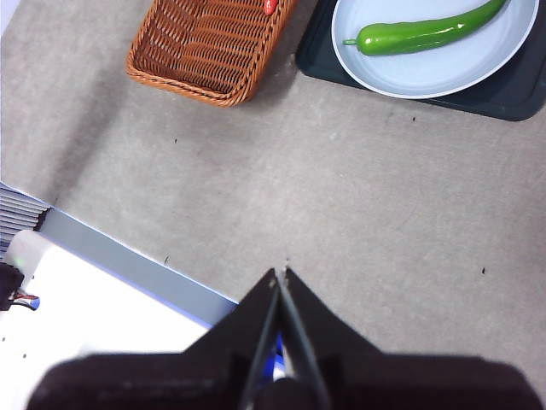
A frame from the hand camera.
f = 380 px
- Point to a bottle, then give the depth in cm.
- not in the image
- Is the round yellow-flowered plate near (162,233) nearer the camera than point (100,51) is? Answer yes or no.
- no round yellow-flowered plate in this image
